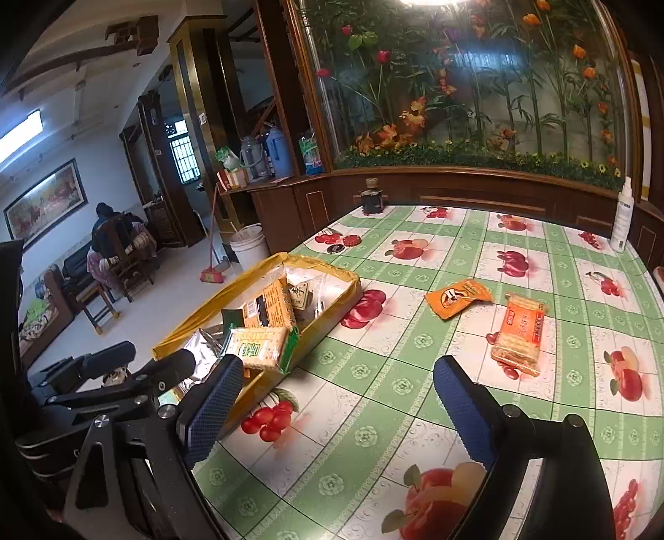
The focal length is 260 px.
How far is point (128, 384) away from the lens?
89 millimetres

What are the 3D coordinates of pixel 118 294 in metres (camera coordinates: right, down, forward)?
(-2.910, 0.282, 2.637)

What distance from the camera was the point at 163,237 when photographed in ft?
12.36

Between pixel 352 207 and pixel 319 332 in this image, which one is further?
pixel 352 207

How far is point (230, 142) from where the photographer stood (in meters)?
1.98

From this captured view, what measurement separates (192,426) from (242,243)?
207.3 cm

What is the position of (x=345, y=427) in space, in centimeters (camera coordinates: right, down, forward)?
(1.2, 15.3, 22.1)

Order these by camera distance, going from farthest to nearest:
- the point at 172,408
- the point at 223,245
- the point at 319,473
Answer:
the point at 223,245
the point at 319,473
the point at 172,408

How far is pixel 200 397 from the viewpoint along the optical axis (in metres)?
0.08

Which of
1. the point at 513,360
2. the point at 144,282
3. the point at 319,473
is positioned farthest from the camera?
the point at 144,282

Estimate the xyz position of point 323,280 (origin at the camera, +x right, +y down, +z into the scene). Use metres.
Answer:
(-0.014, 0.017, 0.436)

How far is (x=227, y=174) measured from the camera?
1.93 meters

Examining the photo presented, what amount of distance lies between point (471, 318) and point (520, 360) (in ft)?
0.31

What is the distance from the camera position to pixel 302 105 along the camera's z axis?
151.8cm

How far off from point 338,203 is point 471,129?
92.1cm

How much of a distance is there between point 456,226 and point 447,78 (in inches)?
37.59

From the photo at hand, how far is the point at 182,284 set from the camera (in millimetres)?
2463

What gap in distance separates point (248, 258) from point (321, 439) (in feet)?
6.52

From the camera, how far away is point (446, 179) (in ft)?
3.80

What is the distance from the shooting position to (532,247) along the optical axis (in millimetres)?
404

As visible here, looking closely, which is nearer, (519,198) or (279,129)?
(519,198)

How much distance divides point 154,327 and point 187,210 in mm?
2204

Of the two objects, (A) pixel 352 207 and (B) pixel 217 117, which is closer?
(A) pixel 352 207
